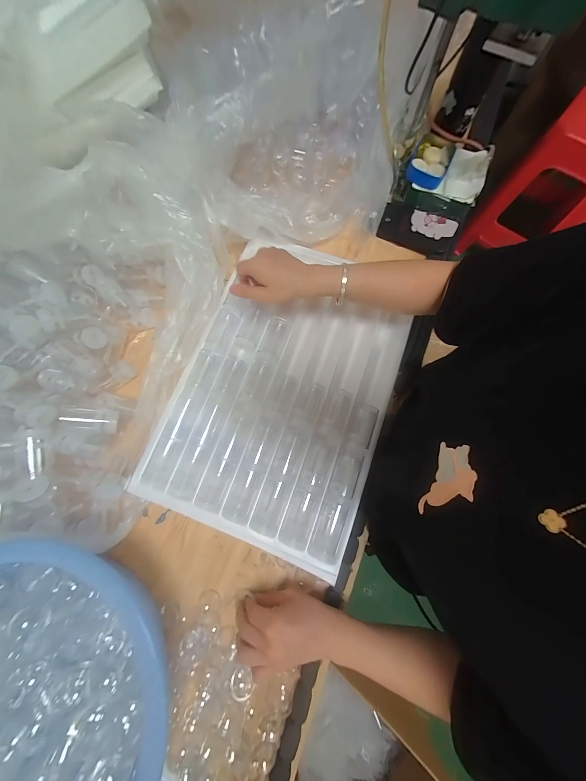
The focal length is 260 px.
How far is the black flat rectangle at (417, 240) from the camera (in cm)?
50.2
